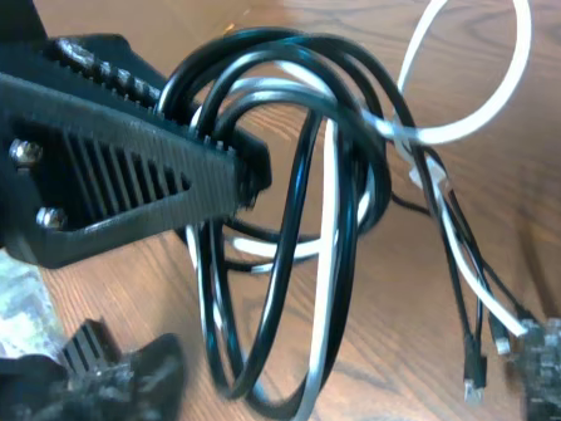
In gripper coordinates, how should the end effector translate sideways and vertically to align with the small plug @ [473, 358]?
right 4.2in, down 6.4in
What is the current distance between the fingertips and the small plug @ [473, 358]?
10.5in
